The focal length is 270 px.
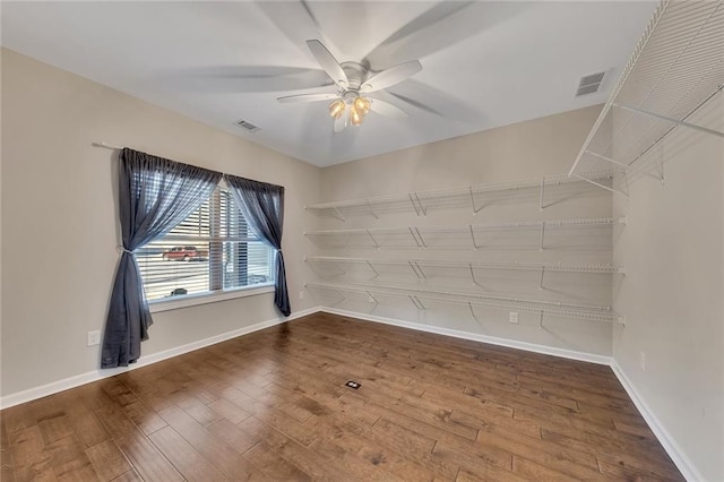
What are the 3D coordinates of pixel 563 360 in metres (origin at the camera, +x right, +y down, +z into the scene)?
(2.04, 1.21, 2.69)

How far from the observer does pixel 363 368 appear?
2.55 metres

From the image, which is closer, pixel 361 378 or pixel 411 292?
pixel 361 378

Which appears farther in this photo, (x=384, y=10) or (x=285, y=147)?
(x=285, y=147)

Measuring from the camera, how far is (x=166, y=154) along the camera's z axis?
2.77 meters

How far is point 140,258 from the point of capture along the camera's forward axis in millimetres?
2623

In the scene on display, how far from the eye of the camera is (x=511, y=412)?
188 centimetres

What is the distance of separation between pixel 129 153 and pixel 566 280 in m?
4.42

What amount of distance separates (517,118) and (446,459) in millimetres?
3191

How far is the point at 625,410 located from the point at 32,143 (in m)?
4.80

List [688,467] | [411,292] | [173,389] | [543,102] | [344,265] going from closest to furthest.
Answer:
[688,467], [173,389], [543,102], [411,292], [344,265]

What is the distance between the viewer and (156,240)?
269 cm

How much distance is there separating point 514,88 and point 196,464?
3.53m

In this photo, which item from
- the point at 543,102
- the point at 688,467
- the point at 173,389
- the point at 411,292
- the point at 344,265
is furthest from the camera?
the point at 344,265

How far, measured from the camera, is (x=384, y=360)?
2.72 meters

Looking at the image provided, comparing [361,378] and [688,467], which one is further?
[361,378]

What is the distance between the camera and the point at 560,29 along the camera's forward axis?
1.71m

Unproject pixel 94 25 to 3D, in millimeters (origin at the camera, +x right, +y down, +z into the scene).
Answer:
(-1726, -1390, 1716)

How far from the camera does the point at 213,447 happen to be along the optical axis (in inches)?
61.0

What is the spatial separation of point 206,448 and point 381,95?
9.36 ft

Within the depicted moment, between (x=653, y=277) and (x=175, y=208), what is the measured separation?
401 centimetres

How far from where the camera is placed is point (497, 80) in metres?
2.25

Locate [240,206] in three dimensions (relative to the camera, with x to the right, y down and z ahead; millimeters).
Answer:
(-1560, -443, 3412)
